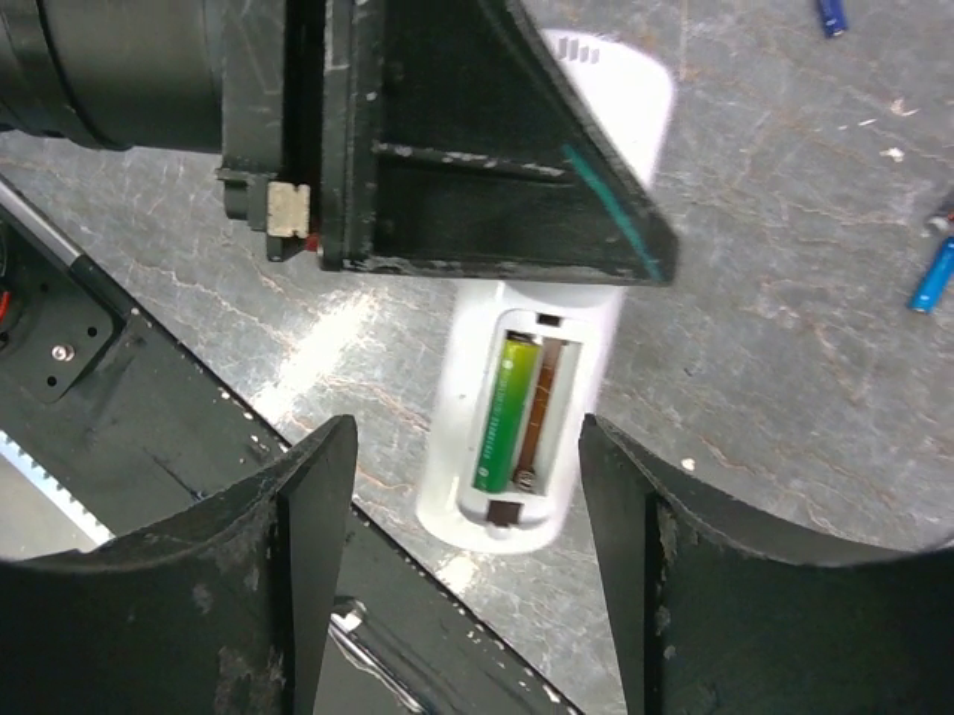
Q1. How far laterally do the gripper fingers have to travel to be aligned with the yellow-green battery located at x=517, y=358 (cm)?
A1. 1.4 cm to the right

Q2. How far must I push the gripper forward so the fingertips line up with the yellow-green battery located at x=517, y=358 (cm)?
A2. About 1.5 cm

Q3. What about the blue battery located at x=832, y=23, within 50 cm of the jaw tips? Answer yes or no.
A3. Yes

